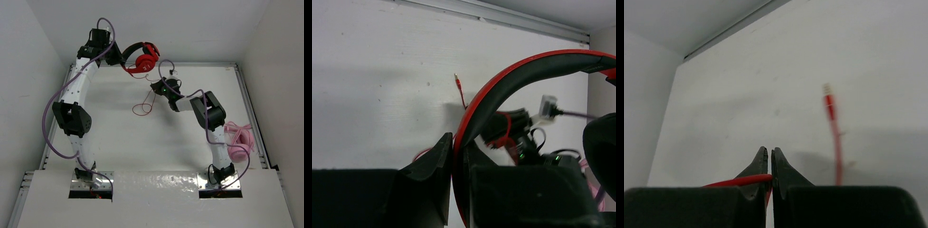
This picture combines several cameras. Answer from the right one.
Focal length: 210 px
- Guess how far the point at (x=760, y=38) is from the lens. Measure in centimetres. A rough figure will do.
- About 31 cm.
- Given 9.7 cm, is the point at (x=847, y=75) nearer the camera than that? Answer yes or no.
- No.
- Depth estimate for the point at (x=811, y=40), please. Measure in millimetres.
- About 232 mm.
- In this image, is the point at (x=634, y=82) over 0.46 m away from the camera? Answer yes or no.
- Yes.
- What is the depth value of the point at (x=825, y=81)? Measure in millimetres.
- About 202 mm.
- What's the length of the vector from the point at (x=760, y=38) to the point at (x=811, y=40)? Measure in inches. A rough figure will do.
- About 4 in.
